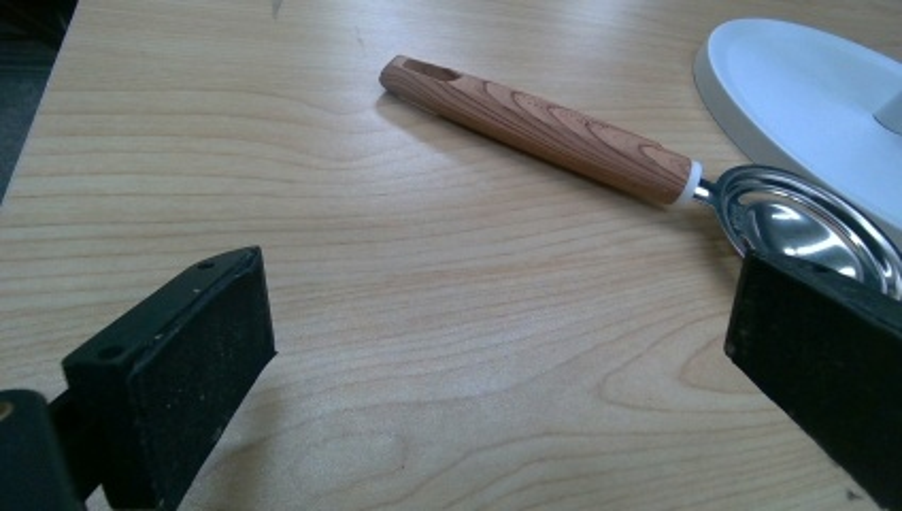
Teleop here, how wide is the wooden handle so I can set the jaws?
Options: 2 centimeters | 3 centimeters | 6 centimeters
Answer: 2 centimeters
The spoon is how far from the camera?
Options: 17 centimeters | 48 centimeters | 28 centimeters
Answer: 17 centimeters
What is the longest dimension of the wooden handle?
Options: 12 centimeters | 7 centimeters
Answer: 12 centimeters
